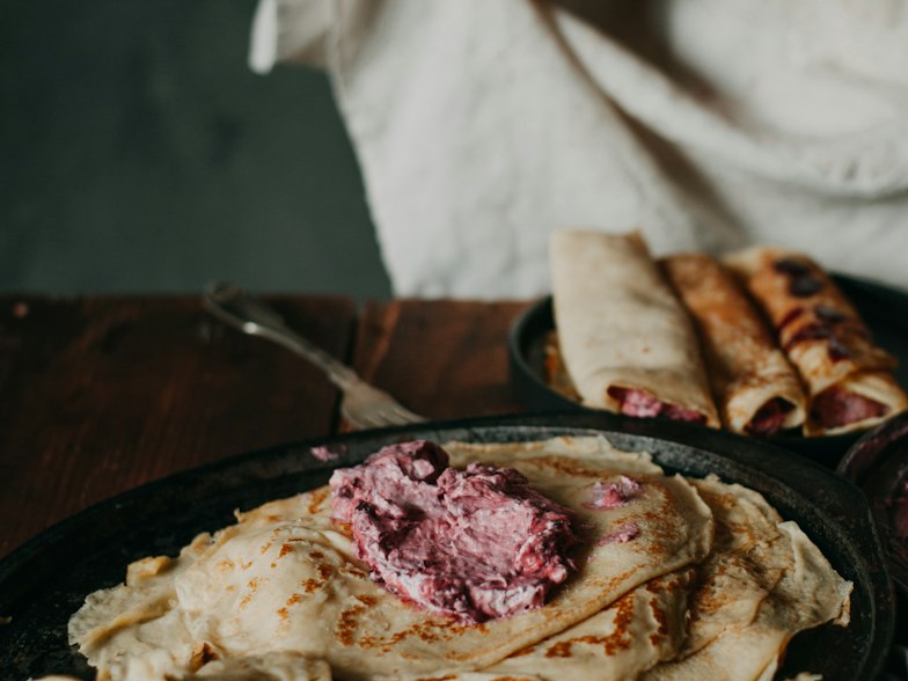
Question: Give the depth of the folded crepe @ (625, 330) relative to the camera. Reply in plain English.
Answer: The folded crepe @ (625, 330) appears at a camera distance of 1057 mm.

